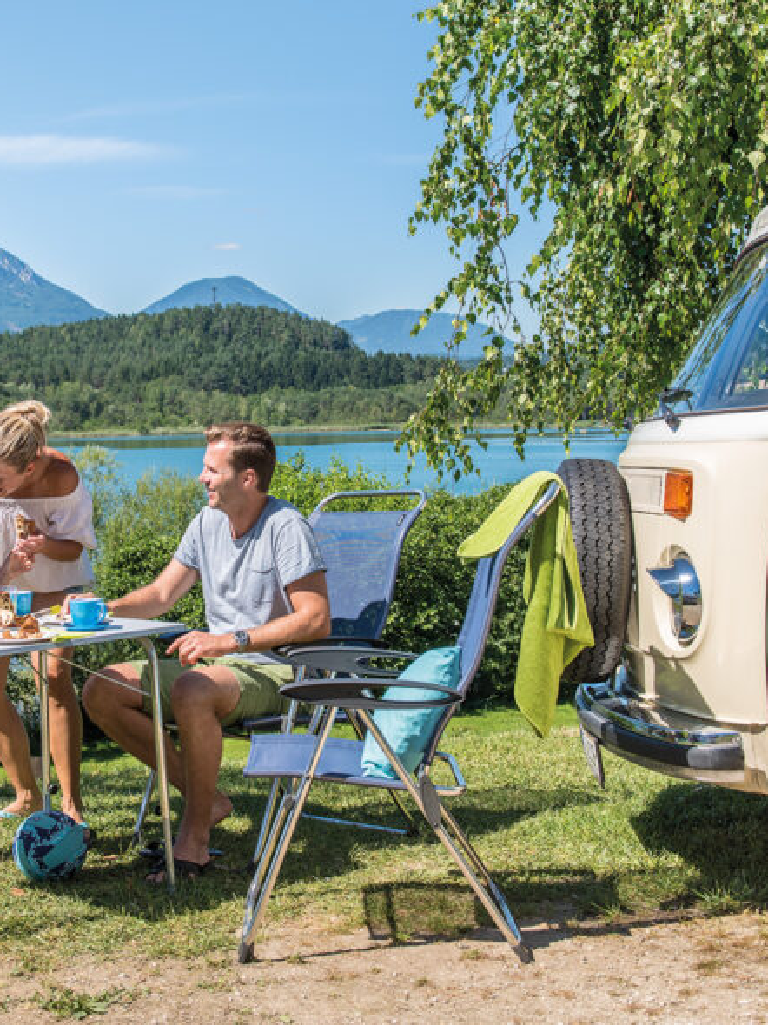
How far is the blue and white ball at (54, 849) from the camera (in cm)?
435.2
